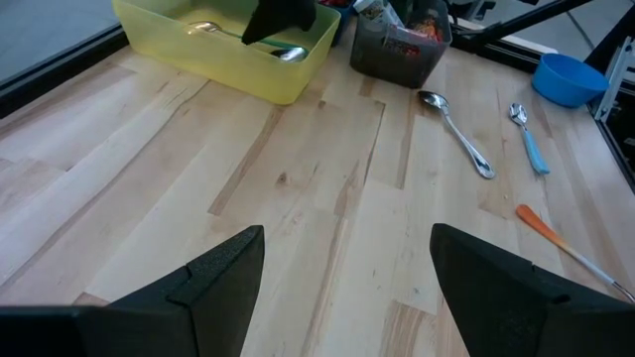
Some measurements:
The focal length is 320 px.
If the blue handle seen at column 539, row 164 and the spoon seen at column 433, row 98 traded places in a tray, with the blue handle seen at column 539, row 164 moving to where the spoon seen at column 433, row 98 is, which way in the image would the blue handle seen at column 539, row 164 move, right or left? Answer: left
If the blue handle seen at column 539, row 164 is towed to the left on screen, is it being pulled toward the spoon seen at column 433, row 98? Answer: yes
